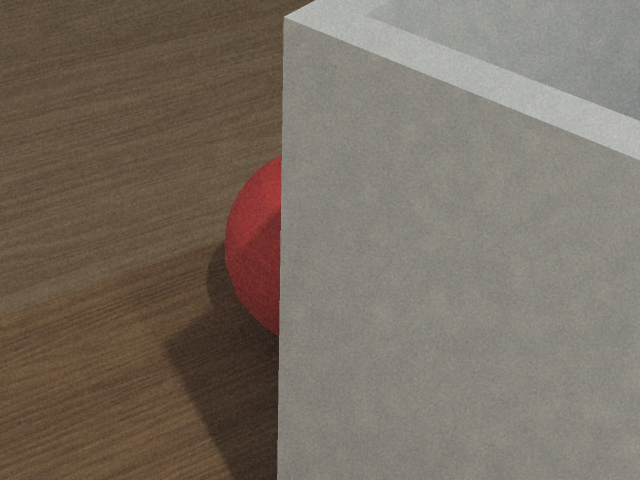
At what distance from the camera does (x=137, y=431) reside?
1.121ft

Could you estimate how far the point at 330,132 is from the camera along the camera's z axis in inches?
8.10

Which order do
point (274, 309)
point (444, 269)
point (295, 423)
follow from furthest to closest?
point (274, 309), point (295, 423), point (444, 269)

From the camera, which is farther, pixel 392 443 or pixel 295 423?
pixel 295 423

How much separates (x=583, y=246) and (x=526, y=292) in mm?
17

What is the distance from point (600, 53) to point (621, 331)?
0.153 meters

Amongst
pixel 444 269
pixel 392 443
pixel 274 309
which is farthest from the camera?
pixel 274 309

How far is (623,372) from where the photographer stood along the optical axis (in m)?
0.188

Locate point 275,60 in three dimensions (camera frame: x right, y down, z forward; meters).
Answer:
(-0.101, -0.409, 2.405)

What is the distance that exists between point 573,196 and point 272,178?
18.2 centimetres

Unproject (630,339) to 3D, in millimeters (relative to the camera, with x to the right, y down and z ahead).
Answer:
(54, 17, 183)

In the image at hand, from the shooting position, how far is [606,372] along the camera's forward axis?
0.625 ft

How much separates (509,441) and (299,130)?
0.077m

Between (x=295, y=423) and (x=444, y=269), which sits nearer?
(x=444, y=269)

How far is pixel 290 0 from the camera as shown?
2647 mm

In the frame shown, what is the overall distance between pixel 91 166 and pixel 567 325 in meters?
1.931

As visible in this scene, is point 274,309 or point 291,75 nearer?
point 291,75

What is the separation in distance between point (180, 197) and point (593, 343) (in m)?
1.824

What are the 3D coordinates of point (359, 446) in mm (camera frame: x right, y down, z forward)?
(9, 49, 251)

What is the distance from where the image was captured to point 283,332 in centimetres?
24.9

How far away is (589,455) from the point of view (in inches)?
8.01

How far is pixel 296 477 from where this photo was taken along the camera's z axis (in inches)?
10.89

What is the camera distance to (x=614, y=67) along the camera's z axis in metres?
0.331
